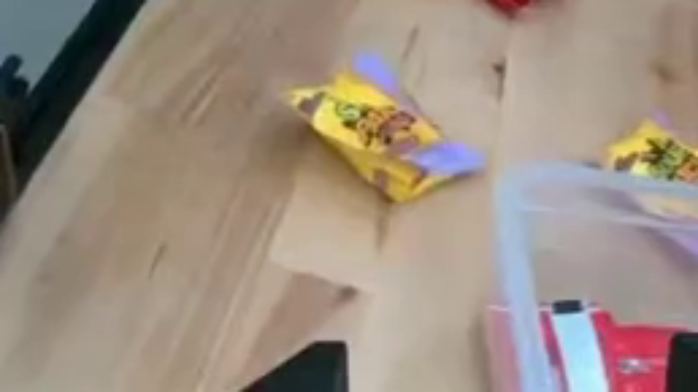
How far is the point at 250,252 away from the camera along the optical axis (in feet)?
1.16

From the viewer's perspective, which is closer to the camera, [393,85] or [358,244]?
[358,244]

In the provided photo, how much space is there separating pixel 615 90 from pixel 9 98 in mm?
319

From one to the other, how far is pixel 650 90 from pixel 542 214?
0.20m

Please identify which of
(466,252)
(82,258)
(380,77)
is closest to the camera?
(82,258)

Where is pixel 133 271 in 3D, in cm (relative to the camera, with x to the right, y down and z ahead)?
(-7.9, 2.8, 33.5)

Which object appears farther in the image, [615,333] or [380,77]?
[380,77]

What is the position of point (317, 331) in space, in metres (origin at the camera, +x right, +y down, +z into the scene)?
(-0.011, 0.052, 0.337)

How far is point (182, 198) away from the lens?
0.36m

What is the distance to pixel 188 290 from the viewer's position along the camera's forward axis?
336 mm

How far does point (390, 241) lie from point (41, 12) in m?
1.38

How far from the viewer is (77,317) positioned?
316mm

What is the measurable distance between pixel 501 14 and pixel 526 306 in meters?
0.27

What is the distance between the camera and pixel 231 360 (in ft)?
1.05

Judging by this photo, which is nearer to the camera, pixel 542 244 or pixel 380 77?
pixel 542 244

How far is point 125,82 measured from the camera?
0.40 meters

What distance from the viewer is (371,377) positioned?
1.084 ft

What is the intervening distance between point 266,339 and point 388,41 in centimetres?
19.9

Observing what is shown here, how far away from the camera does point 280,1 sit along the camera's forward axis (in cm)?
46.8

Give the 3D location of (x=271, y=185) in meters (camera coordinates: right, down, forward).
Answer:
(-0.032, -0.004, 0.382)

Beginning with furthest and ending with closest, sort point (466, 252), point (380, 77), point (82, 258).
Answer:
1. point (380, 77)
2. point (466, 252)
3. point (82, 258)

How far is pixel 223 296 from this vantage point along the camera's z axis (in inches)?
13.28
